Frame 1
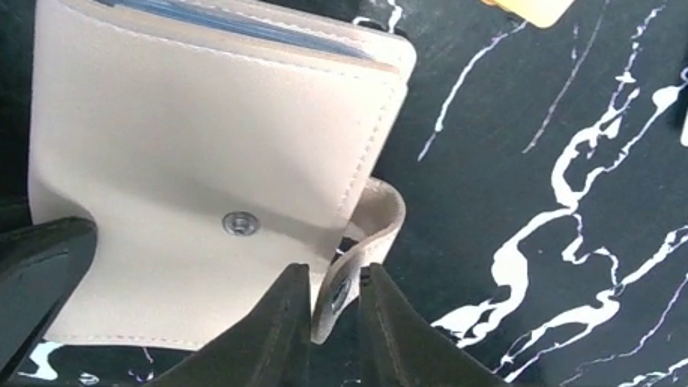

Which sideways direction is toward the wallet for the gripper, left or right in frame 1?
left

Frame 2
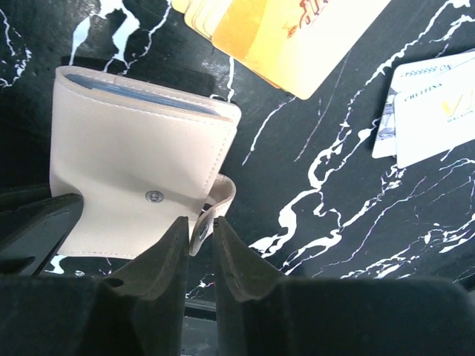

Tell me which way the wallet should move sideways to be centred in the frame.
right

